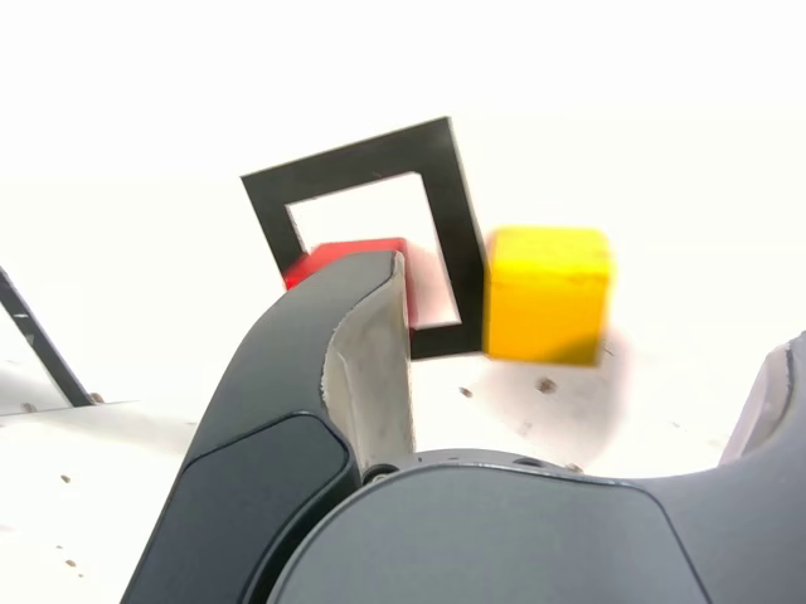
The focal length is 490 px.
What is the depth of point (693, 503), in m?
0.054
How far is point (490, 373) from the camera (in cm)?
23.3
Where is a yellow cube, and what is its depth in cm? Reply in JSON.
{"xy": [547, 283], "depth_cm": 16.4}
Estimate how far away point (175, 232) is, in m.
0.238
